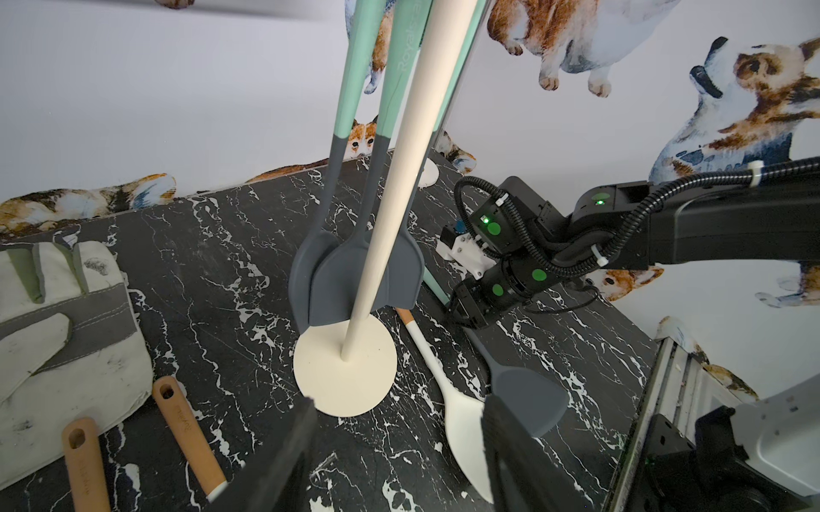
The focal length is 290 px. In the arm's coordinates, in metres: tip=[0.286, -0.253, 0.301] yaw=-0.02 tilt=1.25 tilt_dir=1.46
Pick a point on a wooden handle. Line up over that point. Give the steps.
Wooden handle: pixel (81, 443)
Going straight down, the gripper lands at: (322, 501)
Error right in the picture ≈ -0.229 m
Error up in the picture ≈ 0.032 m
Picture right, in the arm's axes = (cos(yaw), sin(yaw)) = (cos(-0.02), sin(-0.02)) = (1.000, -0.020)
Picture up, in the arm's axes = (-sin(yaw), cos(yaw)) = (0.020, 1.000)
Move = error right × picture right + error up × picture up = -0.229 × (1.000, -0.020) + 0.032 × (0.020, 1.000) = (-0.228, 0.037) m
Goal = tip + move = (0.286, -0.253) + (-0.228, 0.037) = (0.058, -0.216) m
Distance to move = √((-0.228)² + 0.037²) = 0.231 m
Already lined up (within 0.02 m)? 0.231 ≥ 0.02, so no
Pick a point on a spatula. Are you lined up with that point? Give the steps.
Spatula: pixel (320, 242)
Going straight down, the gripper lands at: (322, 501)
Error right in the picture ≈ -0.049 m
Error up in the picture ≈ 0.168 m
Picture right, in the arm's axes = (cos(yaw), sin(yaw)) = (cos(-0.02), sin(-0.02)) = (1.000, -0.020)
Picture up, in the arm's axes = (-sin(yaw), cos(yaw)) = (0.020, 1.000)
Move = error right × picture right + error up × picture up = -0.049 × (1.000, -0.020) + 0.168 × (0.020, 1.000) = (-0.046, 0.169) m
Goal = tip + move = (0.286, -0.253) + (-0.046, 0.169) = (0.240, -0.084) m
Distance to move = √((-0.046)² + 0.169²) = 0.175 m
Lined up (within 0.02 m)? 0.175 ≥ 0.02, so no
